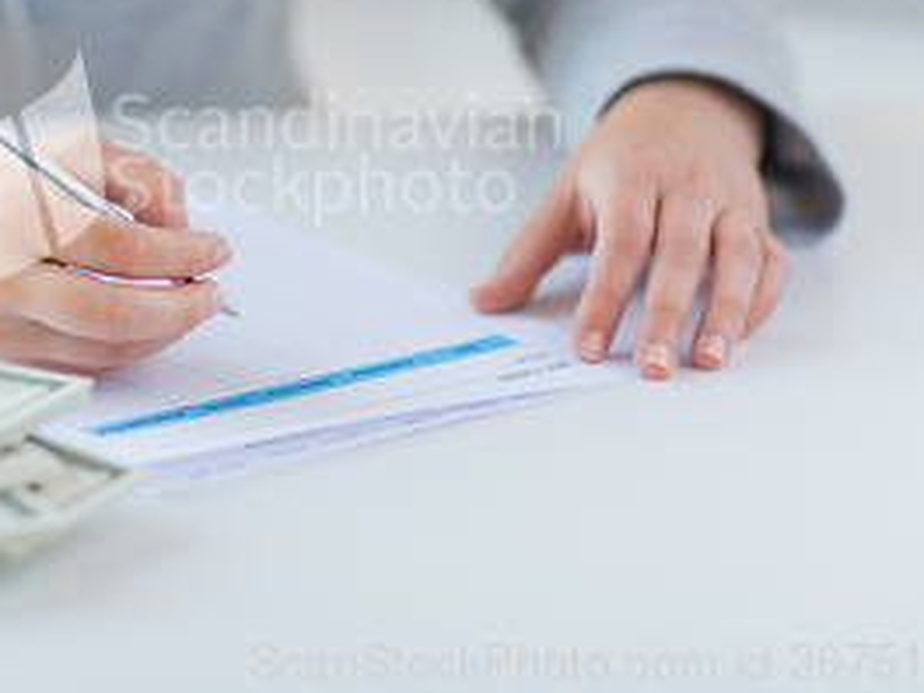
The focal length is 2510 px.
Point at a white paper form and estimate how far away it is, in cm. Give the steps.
Location: (320, 358)
Endpoints: (68, 421), (614, 365)
Size in the image = sqrt((614 - 68)^2 + (421 - 365)^2) = 549 px
Physical size: about 17.7 cm
Distance = focal length * physical size / size in the image = 2510 * 17.7 / 549 = 80.9 cm
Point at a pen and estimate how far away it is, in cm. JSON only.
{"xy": [12, 148], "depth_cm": 78.9}
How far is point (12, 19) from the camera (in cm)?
115.1
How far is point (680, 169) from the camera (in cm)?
90.2
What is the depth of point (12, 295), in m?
0.78
